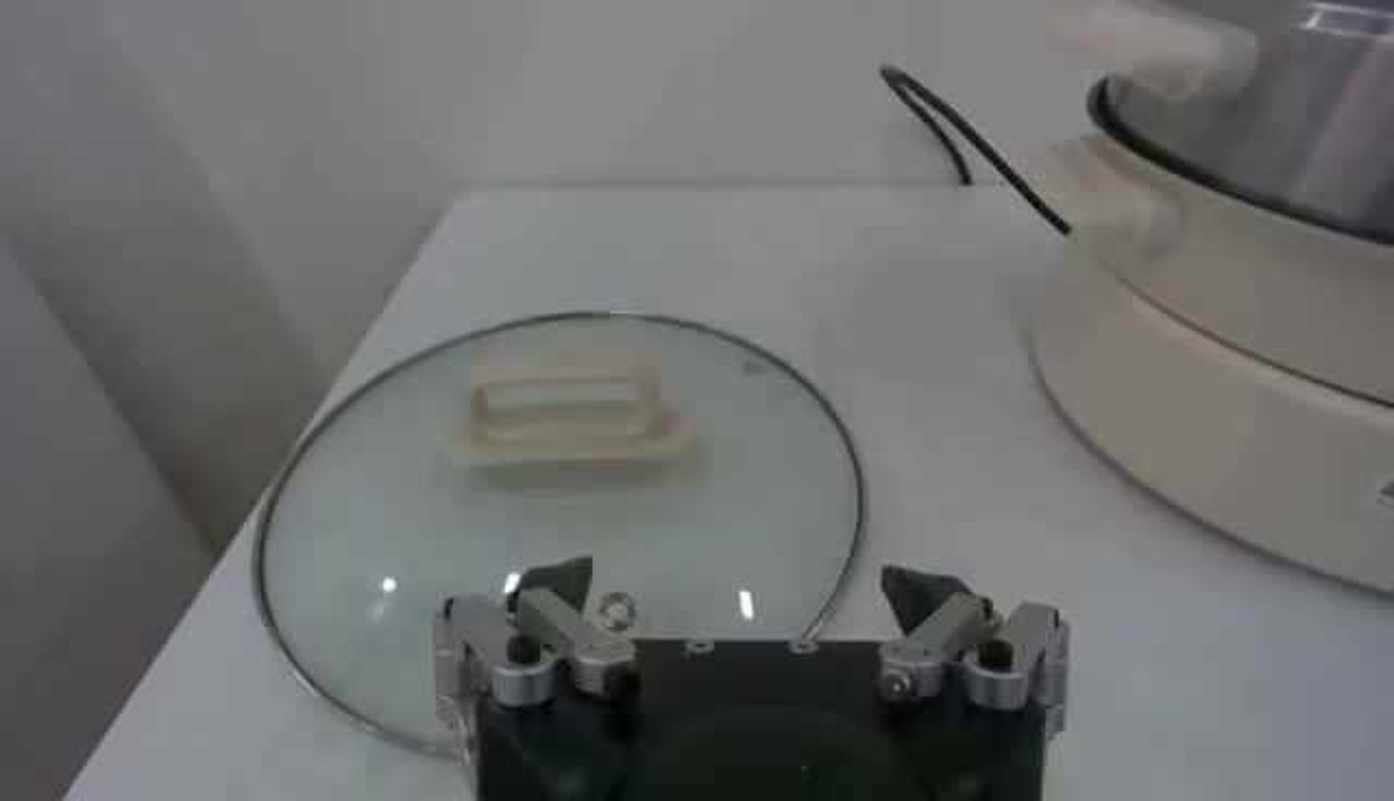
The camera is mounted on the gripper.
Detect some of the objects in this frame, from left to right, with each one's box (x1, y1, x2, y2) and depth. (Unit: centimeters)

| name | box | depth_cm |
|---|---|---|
| glass pot lid | [253, 313, 865, 753] | 34.7 |
| black power cord | [880, 65, 1072, 235] | 59.0 |

